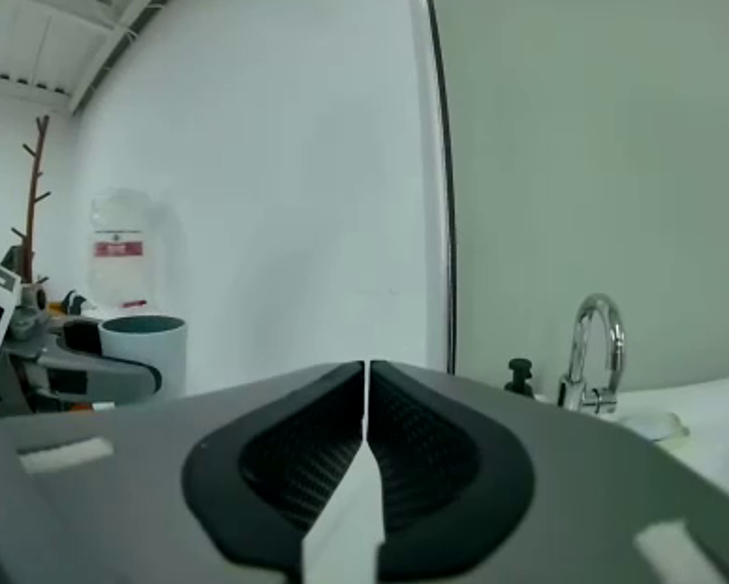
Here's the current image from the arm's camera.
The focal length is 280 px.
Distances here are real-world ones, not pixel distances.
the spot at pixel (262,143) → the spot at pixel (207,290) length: 52 cm
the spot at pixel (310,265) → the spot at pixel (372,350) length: 25 cm
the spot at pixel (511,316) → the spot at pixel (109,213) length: 140 cm
